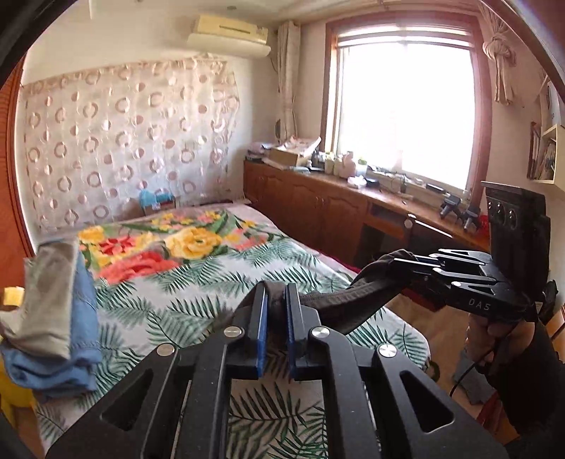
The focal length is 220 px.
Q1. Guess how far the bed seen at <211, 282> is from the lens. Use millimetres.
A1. 435

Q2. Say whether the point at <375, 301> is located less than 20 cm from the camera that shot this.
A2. Yes.

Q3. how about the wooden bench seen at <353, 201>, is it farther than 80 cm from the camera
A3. Yes.

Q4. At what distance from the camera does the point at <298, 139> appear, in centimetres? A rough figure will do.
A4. 206

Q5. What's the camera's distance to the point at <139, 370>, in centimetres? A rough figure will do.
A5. 5

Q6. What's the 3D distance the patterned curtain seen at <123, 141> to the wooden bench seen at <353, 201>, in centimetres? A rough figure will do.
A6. 199

